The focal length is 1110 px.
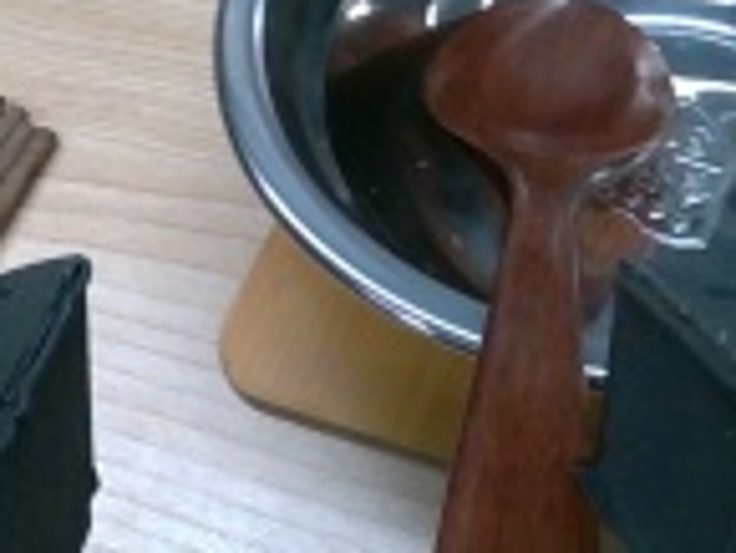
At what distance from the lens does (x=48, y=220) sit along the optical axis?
0.219 meters

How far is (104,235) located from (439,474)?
0.083m

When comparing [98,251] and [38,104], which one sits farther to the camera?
[38,104]

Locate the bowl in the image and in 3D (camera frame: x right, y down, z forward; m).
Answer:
(302, 215), at (-0.009, -0.008, 0.148)

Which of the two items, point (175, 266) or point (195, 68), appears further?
point (195, 68)

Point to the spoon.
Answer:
(530, 322)

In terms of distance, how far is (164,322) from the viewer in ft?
0.664

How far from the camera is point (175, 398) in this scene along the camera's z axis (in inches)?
7.61

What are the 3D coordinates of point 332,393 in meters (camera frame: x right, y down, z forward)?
(-0.007, 0.020, 0.186)

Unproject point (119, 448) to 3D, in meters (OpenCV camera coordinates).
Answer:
(-0.044, 0.030, 0.189)

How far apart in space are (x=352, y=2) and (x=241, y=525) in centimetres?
9.2

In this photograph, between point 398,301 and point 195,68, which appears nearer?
point 398,301

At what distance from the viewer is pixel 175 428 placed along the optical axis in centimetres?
19.0

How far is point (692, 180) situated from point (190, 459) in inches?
3.90

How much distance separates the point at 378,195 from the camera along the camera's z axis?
0.597 feet

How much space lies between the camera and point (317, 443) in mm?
185

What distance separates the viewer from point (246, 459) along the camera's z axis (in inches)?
7.30

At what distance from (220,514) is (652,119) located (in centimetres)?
9.6

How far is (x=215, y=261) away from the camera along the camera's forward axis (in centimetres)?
20.8
